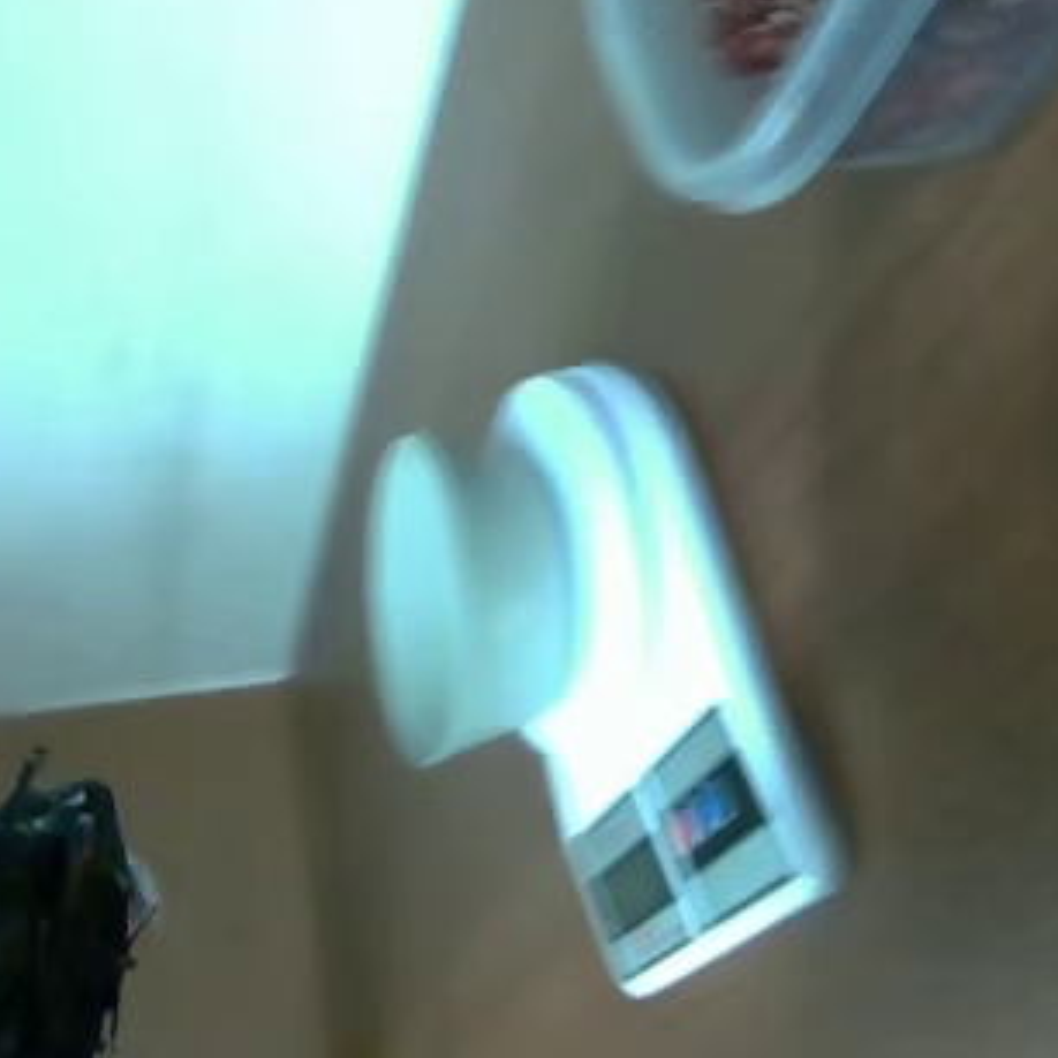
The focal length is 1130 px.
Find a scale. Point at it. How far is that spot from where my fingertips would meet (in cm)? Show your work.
Where the fingertips would meet: at (679, 846), depth ~ 9.5 cm
Scale: at (558, 603), depth ~ 38.2 cm
Ahead = object depth - fingertip depth = 38.2 - 9.5 = 28.7 cm
Right of the fingertips ~ -4.2 cm
Down from the fingertips ~ 2.3 cm
Straight-line distance = sqrt(ahead**2 + right**2 + down**2) = sqrt(28.7**2 + (-4.2)**2 + 2.3**2) = 29.1 cm
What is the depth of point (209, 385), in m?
0.84
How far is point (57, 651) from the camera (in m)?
1.06
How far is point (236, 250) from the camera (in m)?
0.74
